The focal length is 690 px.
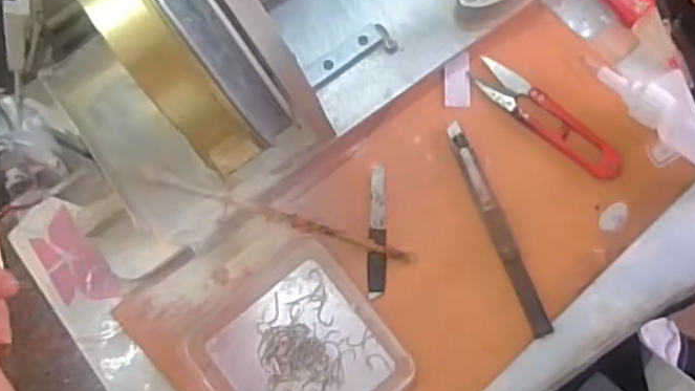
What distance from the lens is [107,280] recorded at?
0.45m

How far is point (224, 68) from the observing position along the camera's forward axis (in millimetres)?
256

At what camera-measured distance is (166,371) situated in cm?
42.4

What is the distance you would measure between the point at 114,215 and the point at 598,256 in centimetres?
28.6

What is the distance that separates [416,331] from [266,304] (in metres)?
0.09

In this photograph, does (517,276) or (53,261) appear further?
(53,261)

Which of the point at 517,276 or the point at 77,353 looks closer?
the point at 517,276

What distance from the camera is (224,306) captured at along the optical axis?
0.43m

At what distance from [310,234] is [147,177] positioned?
10.2 cm

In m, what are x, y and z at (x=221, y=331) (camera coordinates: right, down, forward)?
(-0.077, 0.084, 0.423)

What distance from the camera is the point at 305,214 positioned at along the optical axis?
42.5cm

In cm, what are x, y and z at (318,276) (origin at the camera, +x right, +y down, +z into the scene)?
(-1.8, 4.9, 42.0)

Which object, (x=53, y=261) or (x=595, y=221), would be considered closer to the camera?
(x=595, y=221)

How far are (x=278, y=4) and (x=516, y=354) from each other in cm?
25.4

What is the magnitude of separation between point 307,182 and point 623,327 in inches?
8.15

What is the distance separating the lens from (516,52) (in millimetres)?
436

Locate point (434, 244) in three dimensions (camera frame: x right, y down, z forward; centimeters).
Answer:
(5.2, 3.0, 41.2)

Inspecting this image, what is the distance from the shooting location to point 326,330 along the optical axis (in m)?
0.41

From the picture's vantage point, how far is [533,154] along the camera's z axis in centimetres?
41.3

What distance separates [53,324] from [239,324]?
12.4 centimetres

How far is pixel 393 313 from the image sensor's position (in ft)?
1.34
